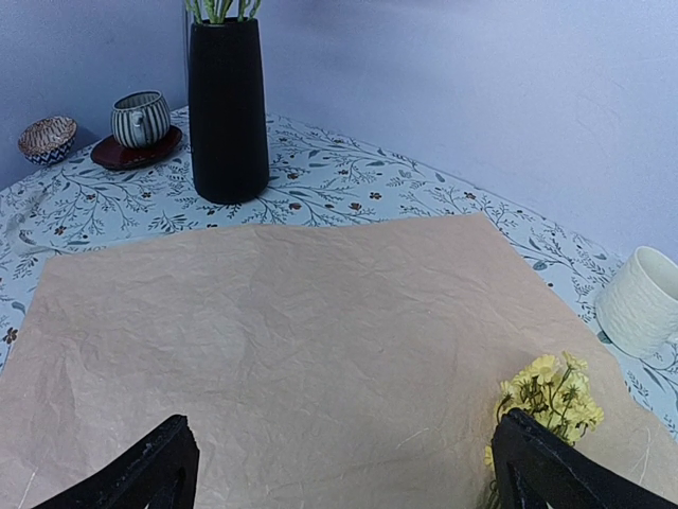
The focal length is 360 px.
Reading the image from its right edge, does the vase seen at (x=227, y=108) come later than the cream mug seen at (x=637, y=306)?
yes
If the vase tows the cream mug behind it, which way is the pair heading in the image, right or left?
left
